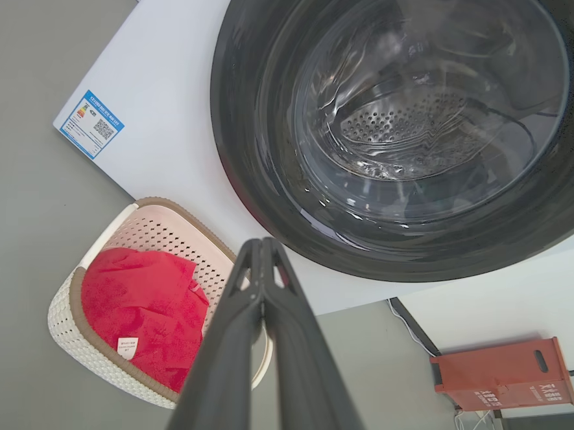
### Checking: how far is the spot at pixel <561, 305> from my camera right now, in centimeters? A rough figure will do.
about 155 cm

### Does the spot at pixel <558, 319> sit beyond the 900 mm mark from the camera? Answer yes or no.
yes

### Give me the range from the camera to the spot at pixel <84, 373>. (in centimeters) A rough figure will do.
about 45 cm

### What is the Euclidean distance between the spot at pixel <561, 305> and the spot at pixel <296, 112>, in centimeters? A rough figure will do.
about 179 cm

